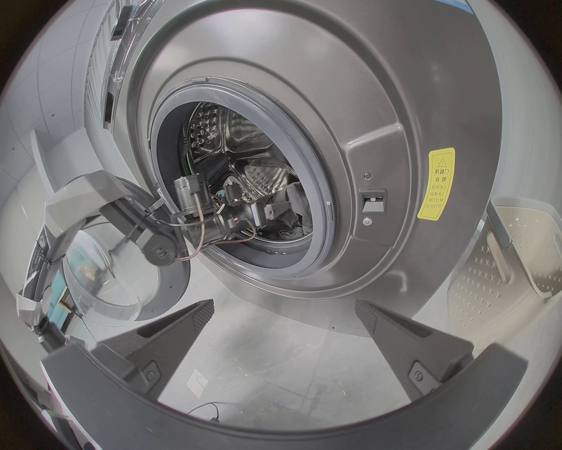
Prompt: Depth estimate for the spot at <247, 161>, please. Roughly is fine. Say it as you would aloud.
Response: Fifty-one centimetres.

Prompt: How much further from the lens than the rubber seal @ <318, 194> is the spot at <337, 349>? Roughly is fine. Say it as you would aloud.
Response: Twenty-three centimetres.

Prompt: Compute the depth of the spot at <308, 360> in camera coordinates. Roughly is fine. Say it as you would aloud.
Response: Thirty-six centimetres.

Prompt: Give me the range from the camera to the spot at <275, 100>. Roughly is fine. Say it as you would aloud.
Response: Nine centimetres.

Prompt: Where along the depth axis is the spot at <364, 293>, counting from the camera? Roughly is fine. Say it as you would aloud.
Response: Twenty centimetres.

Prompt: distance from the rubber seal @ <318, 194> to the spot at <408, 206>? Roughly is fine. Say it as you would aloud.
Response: Seven centimetres.

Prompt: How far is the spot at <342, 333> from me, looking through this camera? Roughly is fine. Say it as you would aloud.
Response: Thirty-nine centimetres.

